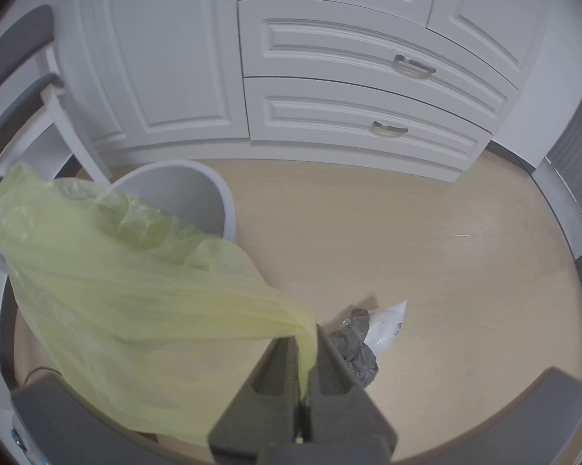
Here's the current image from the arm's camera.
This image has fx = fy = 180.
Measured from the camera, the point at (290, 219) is 45.3 cm away.
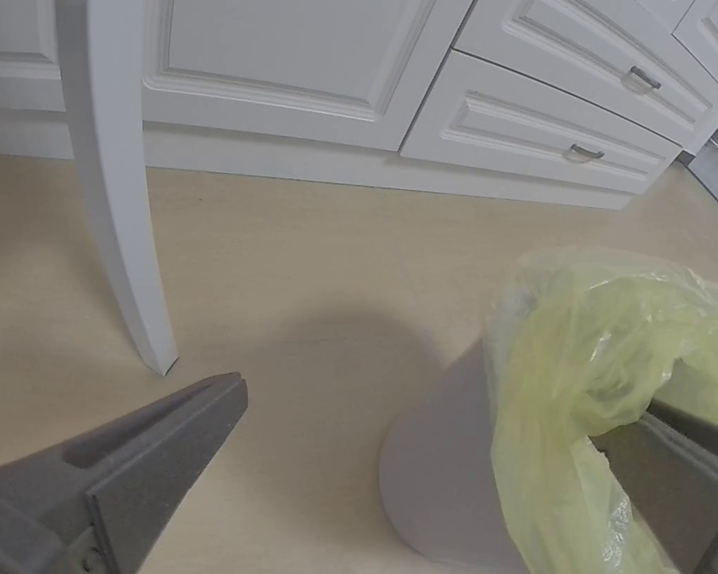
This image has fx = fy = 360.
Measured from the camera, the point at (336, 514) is 31.7 cm away.
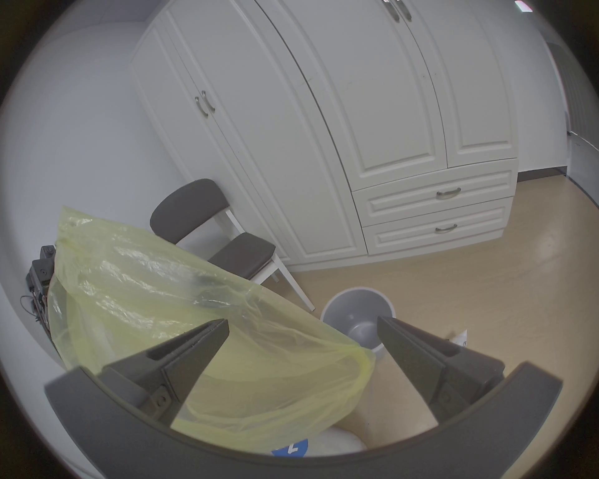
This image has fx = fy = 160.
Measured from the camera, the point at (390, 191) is 57.0 cm away.
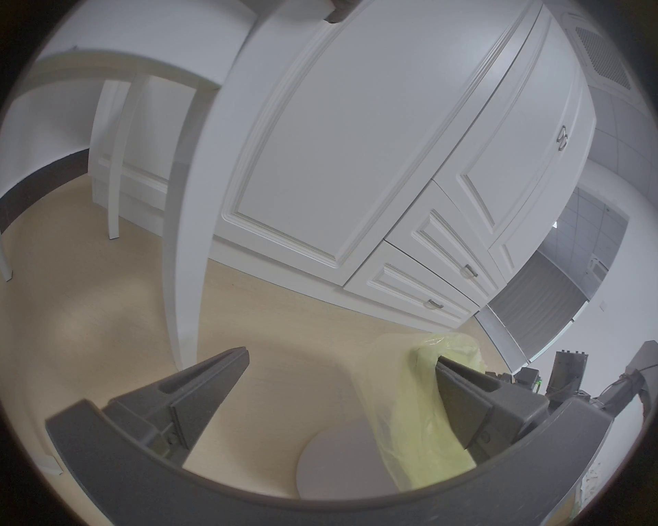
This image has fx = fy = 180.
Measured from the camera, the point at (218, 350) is 26.9 cm away.
